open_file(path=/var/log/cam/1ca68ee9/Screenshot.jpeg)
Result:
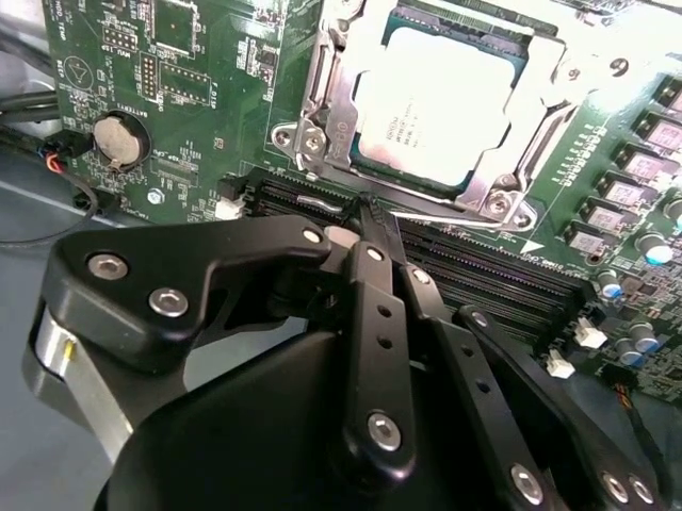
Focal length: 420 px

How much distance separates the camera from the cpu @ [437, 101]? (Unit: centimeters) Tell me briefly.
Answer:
About 13.3 cm.
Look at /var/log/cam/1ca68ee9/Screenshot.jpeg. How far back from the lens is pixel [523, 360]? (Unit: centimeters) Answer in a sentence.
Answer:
Pixel [523, 360] sits about 11.1 cm away.
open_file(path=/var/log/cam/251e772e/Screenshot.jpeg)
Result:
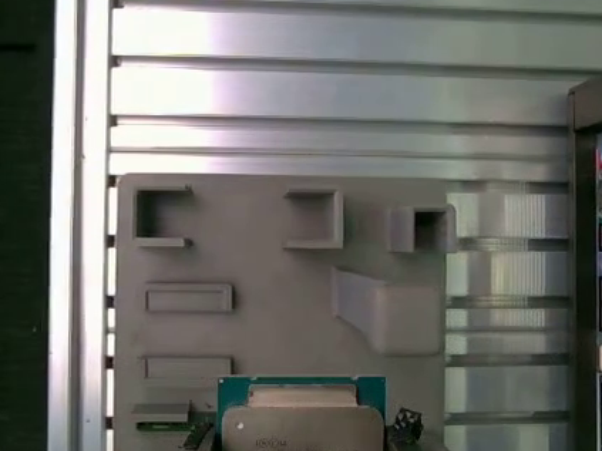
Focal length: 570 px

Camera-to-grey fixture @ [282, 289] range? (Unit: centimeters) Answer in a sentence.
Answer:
Its depth is about 37.1 cm.
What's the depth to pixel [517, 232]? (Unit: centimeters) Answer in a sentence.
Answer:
I'd say 39.8 cm.
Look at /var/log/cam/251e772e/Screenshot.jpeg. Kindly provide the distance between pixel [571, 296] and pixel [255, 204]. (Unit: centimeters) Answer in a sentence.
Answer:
They're about 22.0 cm apart.
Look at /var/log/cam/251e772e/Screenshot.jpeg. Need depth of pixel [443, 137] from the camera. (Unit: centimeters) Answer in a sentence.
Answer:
It's about 39.3 cm away.
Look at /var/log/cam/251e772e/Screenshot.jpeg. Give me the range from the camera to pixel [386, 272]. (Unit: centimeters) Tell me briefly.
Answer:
Estimated at 38.0 cm.
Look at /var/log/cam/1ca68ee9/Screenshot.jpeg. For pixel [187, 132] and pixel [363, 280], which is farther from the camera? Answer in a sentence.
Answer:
Pixel [187, 132] is further.
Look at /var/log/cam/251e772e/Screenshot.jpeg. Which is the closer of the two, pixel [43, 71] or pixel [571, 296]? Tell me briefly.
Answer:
Pixel [571, 296], I think.
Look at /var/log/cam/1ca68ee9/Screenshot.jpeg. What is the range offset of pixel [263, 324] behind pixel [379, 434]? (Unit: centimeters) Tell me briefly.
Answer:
About 4.9 cm.
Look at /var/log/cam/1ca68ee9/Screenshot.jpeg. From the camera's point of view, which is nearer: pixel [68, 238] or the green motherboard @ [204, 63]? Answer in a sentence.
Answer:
That's pixel [68, 238].
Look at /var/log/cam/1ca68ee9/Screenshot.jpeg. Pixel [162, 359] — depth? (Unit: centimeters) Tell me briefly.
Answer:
Looks like 7.1 cm.
